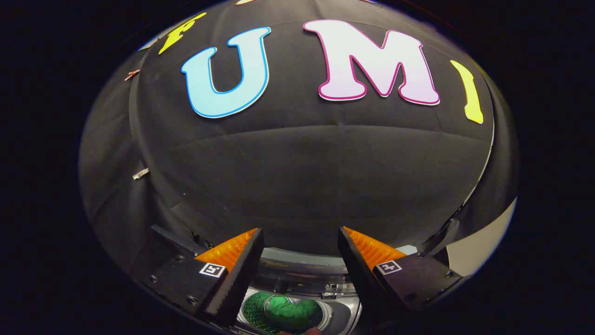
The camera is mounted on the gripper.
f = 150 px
Prompt: need distance the point at x=194, y=97 to the point at x=419, y=186
[mm] Reply in plain English.
Response: Approximately 799 mm.

Prompt: Range to the point at x=194, y=97? [mm] Reply in plain English.
Response: Its depth is about 326 mm.

Prompt: Work out how far the point at x=217, y=221 is from the camera's viewpoint. [mm] Reply in plain English.
Response: It's about 672 mm away.

Prompt: Camera-to-point at x=310, y=130 range? [mm] Reply in plain English.
Response: Roughly 362 mm from the viewpoint.

Prompt: Compared to the point at x=220, y=76, how much farther from the lens is the point at x=419, y=186? [mm] Reply in plain English.
Response: It's 112 mm deeper.

Prompt: Is it the point at x=382, y=170 or the point at x=415, y=235 that's farther from the camera? Reply in plain English.
Response: The point at x=415, y=235 is further away.

Prompt: For the log: distance between the point at x=310, y=130 and the point at x=220, y=76? [mm] Reply in plain English.
Response: Close to 319 mm.

